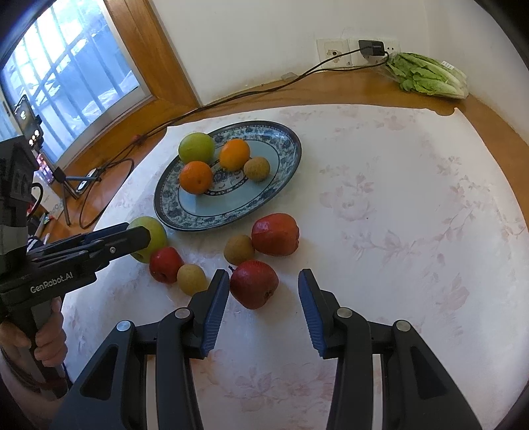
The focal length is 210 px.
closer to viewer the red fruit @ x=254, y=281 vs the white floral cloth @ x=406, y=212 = red fruit
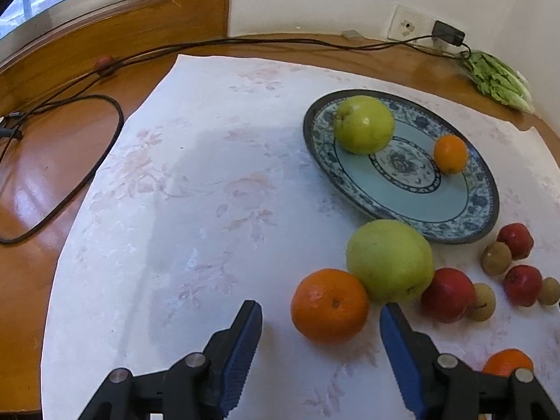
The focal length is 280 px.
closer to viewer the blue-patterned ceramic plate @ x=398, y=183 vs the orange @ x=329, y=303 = orange
